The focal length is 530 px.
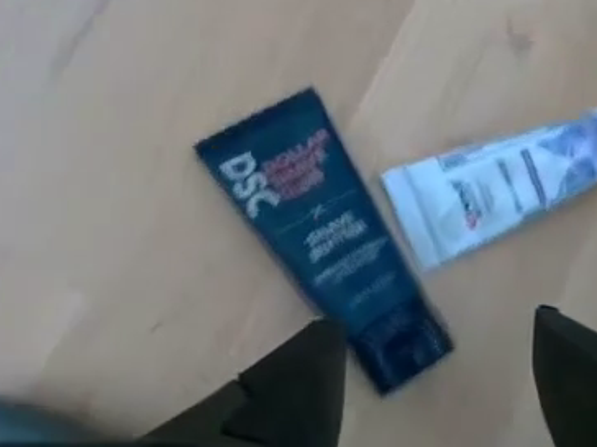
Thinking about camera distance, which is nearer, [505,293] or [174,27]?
[505,293]

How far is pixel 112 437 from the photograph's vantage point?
0.552 feet

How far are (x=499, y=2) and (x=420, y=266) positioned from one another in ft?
0.355

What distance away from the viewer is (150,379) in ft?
0.563

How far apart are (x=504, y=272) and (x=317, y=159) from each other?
7.5 centimetres

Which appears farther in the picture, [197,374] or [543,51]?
[543,51]

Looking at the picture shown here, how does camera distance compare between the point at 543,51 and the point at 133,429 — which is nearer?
the point at 133,429

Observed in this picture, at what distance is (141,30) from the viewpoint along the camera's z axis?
19.6 centimetres

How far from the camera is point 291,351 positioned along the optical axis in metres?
0.087

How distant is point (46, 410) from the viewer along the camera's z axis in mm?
168

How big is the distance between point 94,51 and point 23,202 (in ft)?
0.183

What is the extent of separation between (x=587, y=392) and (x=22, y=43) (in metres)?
0.201

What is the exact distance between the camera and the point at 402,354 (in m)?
0.159

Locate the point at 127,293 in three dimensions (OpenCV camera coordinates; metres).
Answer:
(-0.053, 0.022, 0.177)

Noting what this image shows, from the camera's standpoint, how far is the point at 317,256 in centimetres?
16.7

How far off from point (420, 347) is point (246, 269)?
0.061 m

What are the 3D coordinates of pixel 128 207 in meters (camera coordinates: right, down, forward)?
(-0.054, -0.005, 0.183)

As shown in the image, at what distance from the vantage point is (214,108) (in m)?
0.189

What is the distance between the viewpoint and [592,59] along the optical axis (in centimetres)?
19.1

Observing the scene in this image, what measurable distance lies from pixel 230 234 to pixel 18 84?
3.39 inches

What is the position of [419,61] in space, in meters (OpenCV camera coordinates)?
(0.044, -0.060, 0.192)
